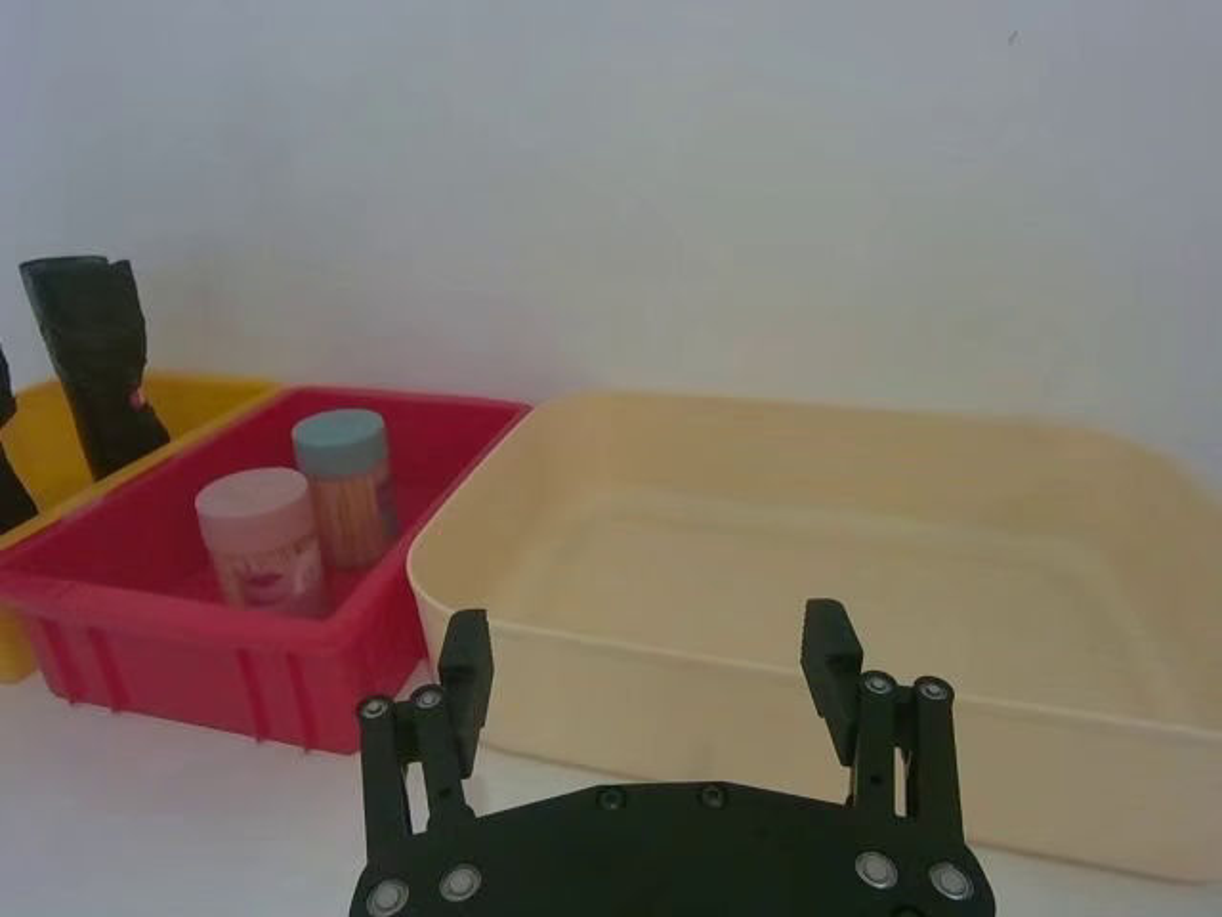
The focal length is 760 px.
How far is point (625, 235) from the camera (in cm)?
45.4
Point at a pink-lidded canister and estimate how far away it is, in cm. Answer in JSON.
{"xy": [256, 514], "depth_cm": 33.4}
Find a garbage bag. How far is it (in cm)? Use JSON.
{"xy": [83, 297], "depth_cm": 42.8}
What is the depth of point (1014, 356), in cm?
43.6
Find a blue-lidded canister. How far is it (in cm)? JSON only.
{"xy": [340, 447], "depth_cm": 40.1}
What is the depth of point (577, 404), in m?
0.482
